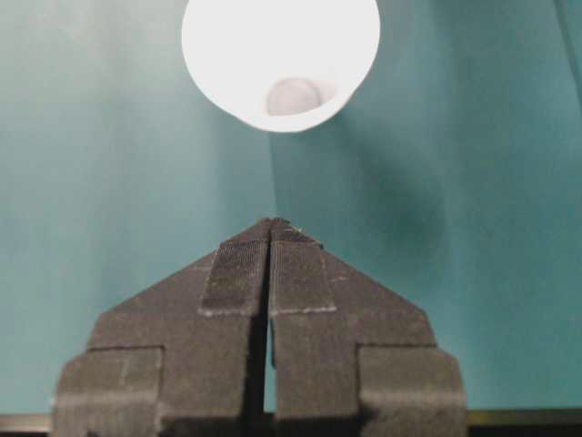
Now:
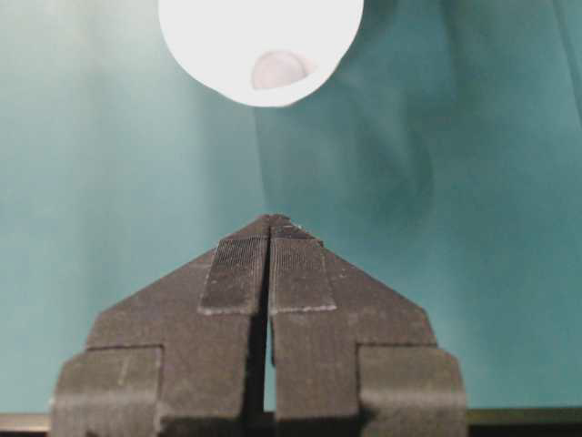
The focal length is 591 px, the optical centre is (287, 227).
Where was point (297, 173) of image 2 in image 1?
[311, 192]
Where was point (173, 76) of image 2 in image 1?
[191, 100]
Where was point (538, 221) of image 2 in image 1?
[542, 239]
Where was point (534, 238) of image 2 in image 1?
[538, 255]
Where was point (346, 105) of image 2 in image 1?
[358, 127]
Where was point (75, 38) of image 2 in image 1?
[97, 63]
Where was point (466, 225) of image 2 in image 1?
[472, 242]
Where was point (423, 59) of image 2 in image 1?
[430, 84]
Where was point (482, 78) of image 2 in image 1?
[487, 103]
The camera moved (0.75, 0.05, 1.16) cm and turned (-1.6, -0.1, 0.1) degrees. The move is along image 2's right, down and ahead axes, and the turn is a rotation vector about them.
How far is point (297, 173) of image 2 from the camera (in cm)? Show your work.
In image 1: (311, 192)
Lens distortion: small
Without the rotation = (311, 192) rotated by (1.6, 0.1, -0.1) degrees = (312, 175)
Disparity in x = 312 - 297 = 15 px
Pixels from centre = 312 - 287 = 25 px
Depth = (focal length * move right - pixels from centre * move ahead) / disparity = (591 * 0.75 - 25 * 1.16) / 15 = (443.25 - 29) / 15 = 414.25 / 15 = 27.6 cm
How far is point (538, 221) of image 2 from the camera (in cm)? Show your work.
In image 1: (542, 239)
Lens distortion: small
Without the rotation = (542, 239) rotated by (1.6, 0.1, -0.1) degrees = (543, 222)
Disparity in x = 543 - 538 = 5 px, too small to triangulate
Depth ≈ 27.4 cm
